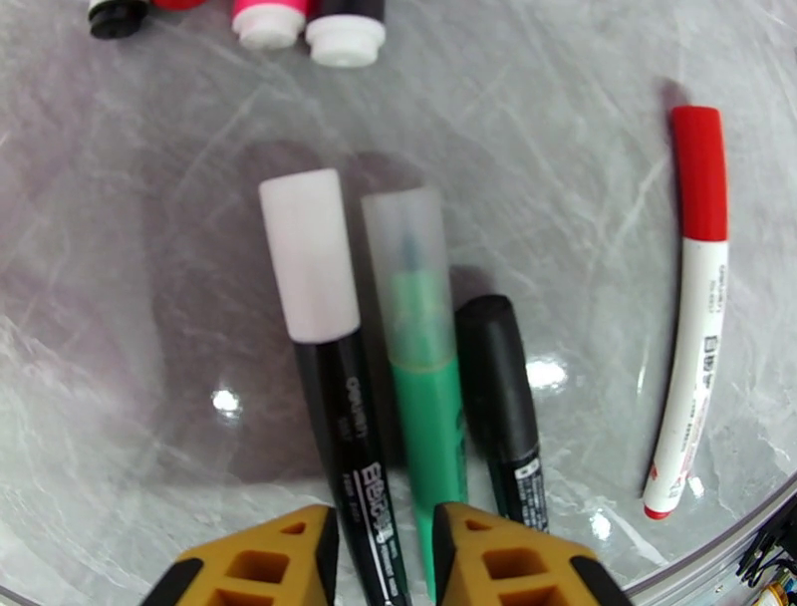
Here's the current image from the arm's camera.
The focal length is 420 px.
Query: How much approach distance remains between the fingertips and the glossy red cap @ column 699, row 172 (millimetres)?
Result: ~33 mm
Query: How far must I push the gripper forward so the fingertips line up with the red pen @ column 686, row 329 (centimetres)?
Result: ~2.8 cm
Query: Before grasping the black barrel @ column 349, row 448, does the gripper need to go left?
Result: Yep
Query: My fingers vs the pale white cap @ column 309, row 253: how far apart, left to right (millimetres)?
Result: 17 mm to the left
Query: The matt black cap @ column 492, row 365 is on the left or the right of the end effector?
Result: Right
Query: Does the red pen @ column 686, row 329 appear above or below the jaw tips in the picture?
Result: Above
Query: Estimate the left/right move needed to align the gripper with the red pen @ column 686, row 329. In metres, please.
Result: 0.086 m to the right
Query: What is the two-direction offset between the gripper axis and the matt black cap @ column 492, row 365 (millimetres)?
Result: 20 mm to the right / 34 mm up
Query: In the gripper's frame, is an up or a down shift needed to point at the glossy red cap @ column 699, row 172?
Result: Up
